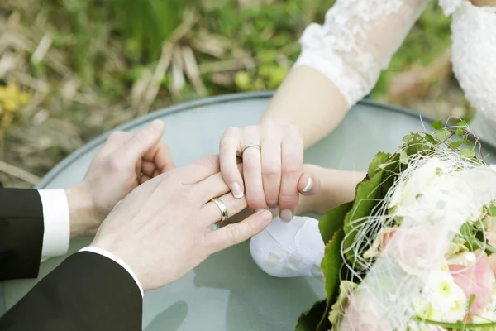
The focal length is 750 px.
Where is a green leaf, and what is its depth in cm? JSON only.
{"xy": [361, 211], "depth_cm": 69.7}
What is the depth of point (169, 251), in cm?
83.4
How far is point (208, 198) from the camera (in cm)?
87.7
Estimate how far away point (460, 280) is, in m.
0.65
